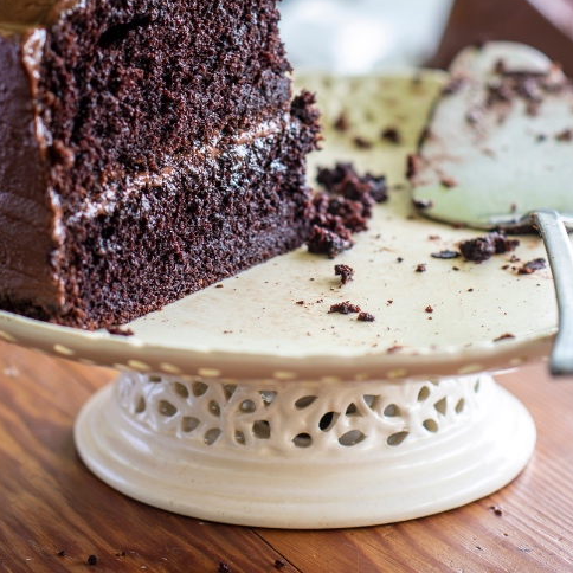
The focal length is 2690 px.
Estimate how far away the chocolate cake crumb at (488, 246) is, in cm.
87.7
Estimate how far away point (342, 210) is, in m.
0.917
